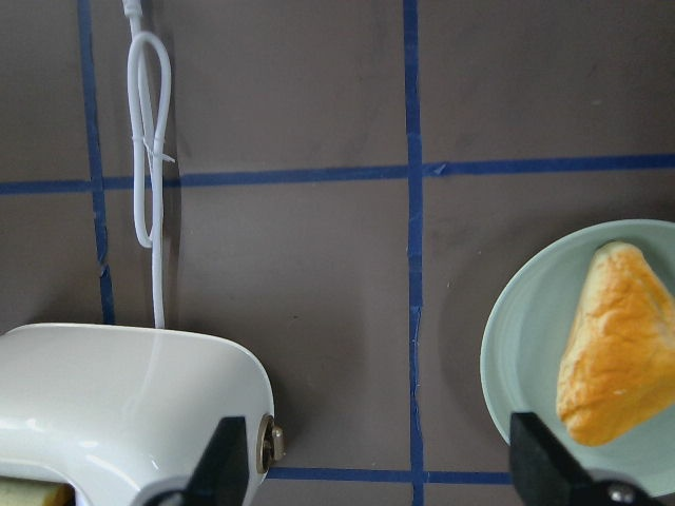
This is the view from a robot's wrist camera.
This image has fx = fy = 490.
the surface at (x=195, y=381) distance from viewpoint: 30.0 centimeters
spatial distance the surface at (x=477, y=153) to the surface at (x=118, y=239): 28.1 centimeters
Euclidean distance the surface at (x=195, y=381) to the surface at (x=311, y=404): 11.3 centimeters
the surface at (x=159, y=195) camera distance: 36.2 centimeters
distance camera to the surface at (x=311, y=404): 38.2 centimeters
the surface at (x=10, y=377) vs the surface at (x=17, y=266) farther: The surface at (x=17, y=266)
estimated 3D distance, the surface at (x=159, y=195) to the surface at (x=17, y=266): 14.3 centimeters
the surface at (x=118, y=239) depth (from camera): 38.3 centimeters
